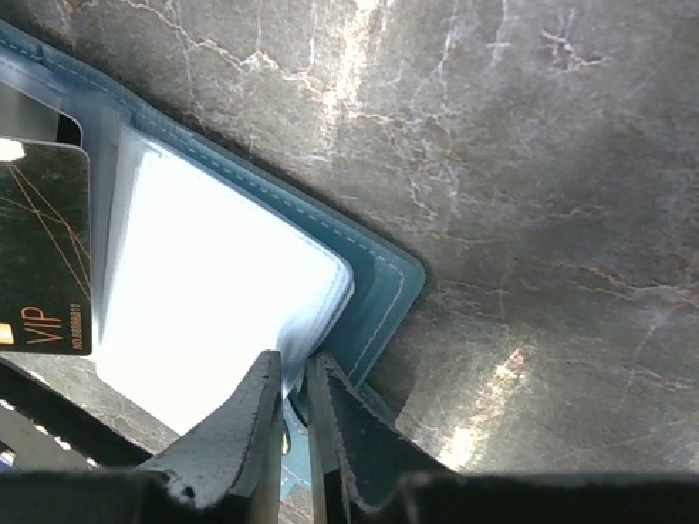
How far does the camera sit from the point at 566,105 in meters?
0.10

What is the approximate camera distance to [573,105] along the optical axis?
3.98 inches

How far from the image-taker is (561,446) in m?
0.14

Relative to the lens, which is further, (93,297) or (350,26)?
(93,297)

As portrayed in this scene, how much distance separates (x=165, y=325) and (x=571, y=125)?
0.375 ft

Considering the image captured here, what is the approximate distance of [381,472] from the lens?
0.248ft

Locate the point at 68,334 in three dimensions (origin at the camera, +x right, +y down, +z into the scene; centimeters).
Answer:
(-8.0, 2.1, 16.8)

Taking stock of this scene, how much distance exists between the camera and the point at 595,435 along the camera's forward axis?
132 millimetres

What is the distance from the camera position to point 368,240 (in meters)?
0.13

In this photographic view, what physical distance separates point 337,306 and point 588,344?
5.2 centimetres

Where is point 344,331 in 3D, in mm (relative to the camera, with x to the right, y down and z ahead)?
(-1, 16, 142)

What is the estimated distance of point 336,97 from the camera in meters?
0.12

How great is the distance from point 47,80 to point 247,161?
49 mm

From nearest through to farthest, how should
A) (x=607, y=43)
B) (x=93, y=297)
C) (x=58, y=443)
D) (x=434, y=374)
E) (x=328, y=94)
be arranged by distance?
1. (x=607, y=43)
2. (x=328, y=94)
3. (x=434, y=374)
4. (x=93, y=297)
5. (x=58, y=443)

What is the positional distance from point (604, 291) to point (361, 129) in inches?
2.11

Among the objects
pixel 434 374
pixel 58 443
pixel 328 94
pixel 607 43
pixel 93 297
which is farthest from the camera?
pixel 58 443

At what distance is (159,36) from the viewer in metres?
0.13

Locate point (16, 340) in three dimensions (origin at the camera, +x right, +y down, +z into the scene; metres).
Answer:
(-0.095, 0.022, 0.166)

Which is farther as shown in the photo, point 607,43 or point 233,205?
point 233,205

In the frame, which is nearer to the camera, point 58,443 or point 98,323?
point 98,323

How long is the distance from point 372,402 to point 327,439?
0.06m

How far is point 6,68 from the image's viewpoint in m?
0.14

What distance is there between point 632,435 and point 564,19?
0.08 m
